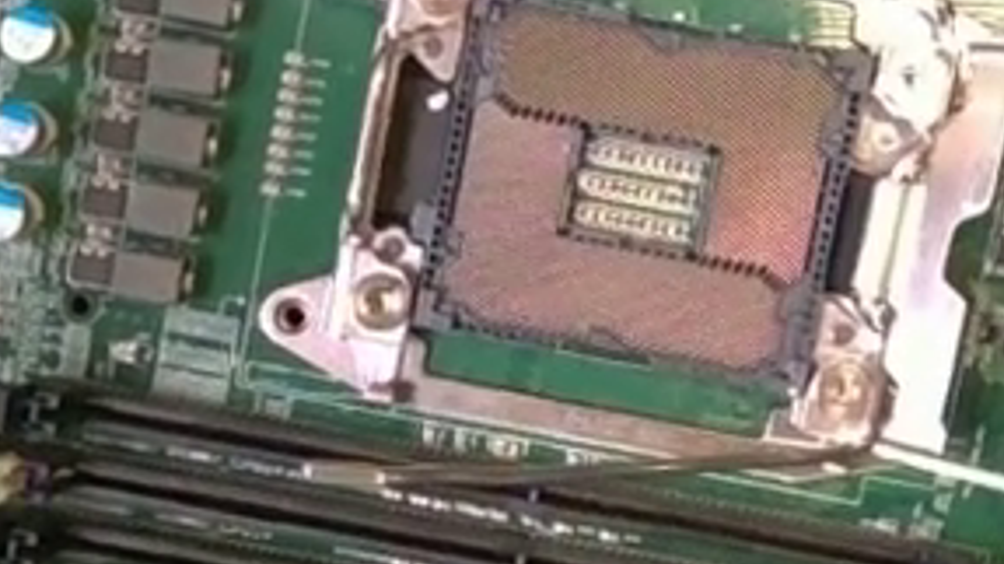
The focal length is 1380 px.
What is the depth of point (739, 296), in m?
0.20
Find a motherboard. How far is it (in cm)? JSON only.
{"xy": [858, 89], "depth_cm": 20.0}
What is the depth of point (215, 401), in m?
0.21
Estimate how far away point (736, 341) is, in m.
0.21
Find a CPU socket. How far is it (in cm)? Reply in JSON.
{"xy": [585, 183], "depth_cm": 20.6}
